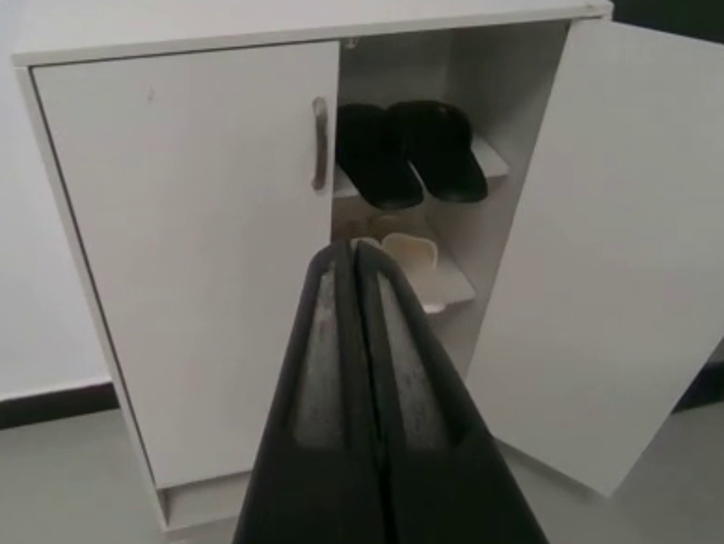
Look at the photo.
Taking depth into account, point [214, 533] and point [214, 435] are 9.4 inches apart.
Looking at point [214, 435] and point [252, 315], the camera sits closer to point [252, 315].
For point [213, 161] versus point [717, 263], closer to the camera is point [213, 161].
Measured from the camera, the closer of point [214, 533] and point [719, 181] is point [719, 181].
